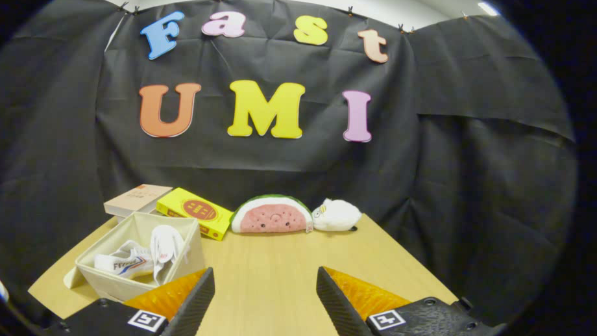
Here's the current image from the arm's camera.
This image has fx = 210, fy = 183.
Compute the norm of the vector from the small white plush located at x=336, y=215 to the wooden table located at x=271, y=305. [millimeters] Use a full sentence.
The distance separating the small white plush located at x=336, y=215 and the wooden table located at x=271, y=305 is roughly 465 mm.
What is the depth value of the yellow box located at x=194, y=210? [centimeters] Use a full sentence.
Looking through the camera, the yellow box located at x=194, y=210 is about 70.2 cm away.
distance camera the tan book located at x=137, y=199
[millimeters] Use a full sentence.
Looking through the camera, the tan book located at x=137, y=199 is about 658 mm away.
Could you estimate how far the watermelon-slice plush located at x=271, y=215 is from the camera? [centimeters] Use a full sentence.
In camera coordinates, the watermelon-slice plush located at x=271, y=215 has a depth of 71.7 cm.
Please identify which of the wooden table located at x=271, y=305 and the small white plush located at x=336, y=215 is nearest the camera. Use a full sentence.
The nearer to the camera, of the wooden table located at x=271, y=305 and the small white plush located at x=336, y=215, is the wooden table.
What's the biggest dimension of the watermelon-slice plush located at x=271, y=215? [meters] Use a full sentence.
Tip to tip, the watermelon-slice plush located at x=271, y=215 measures about 0.272 m.
